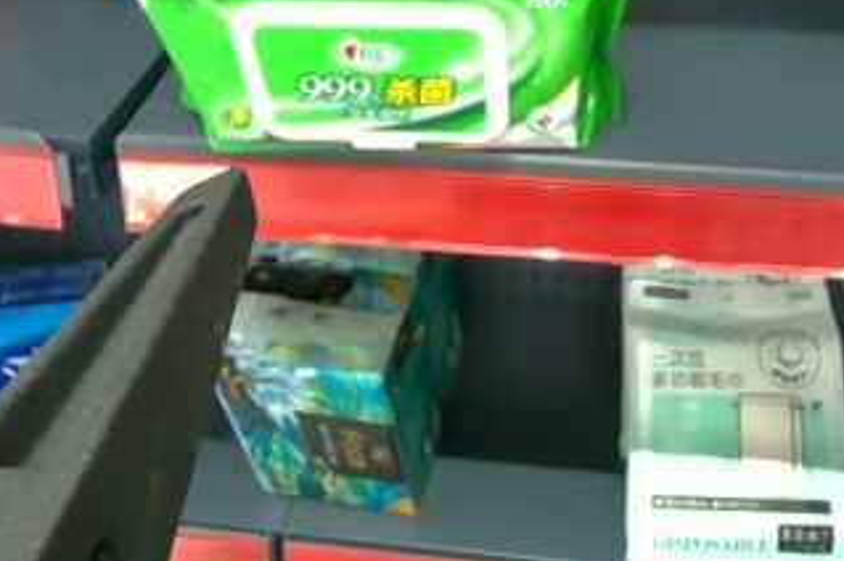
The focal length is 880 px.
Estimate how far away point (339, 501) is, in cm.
68.0
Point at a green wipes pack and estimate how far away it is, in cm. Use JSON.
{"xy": [371, 22], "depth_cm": 34.5}
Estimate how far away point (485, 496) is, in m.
0.701
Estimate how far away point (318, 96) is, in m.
0.371
